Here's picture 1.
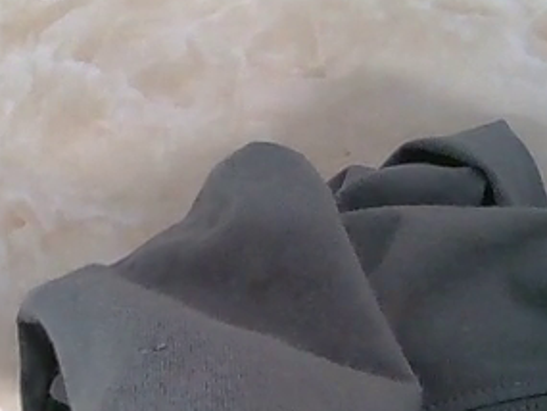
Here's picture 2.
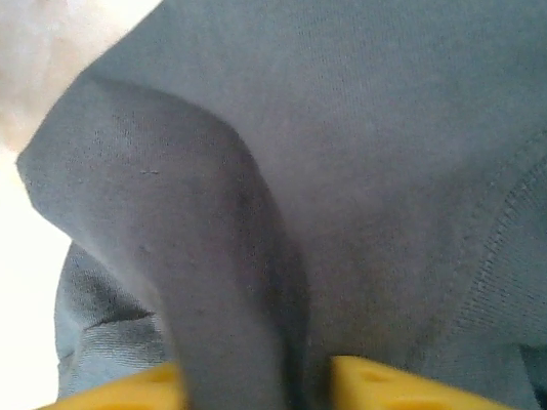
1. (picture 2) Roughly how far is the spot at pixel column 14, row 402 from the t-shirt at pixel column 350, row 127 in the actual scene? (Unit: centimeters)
Roughly 19.6 cm
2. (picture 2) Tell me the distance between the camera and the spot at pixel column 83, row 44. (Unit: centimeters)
Roughly 16.9 cm
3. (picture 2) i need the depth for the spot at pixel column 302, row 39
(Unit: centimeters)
Roughly 9.5 cm
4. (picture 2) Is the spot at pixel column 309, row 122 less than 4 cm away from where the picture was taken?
No
